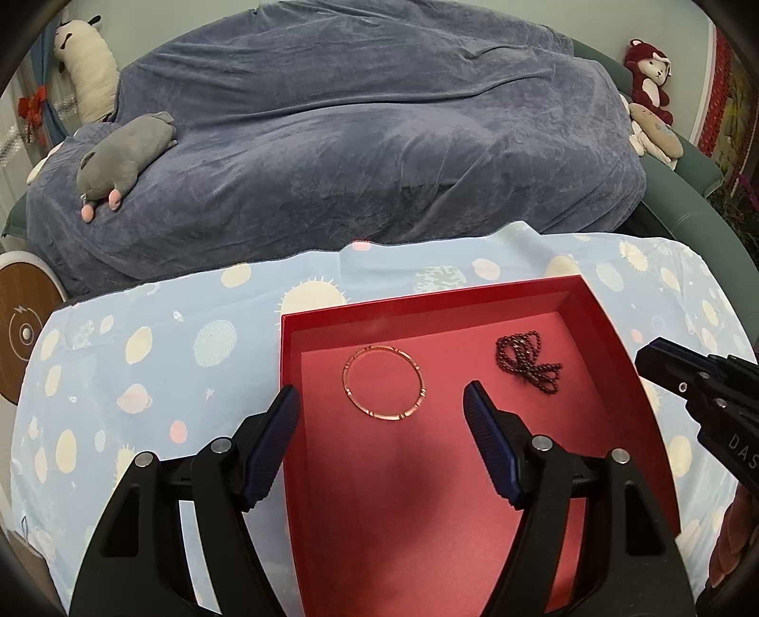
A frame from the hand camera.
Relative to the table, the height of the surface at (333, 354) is 0.000 meters.
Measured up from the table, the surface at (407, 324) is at 0.018 meters.
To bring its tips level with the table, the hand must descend 0.073 meters.
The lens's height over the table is 0.198 meters.
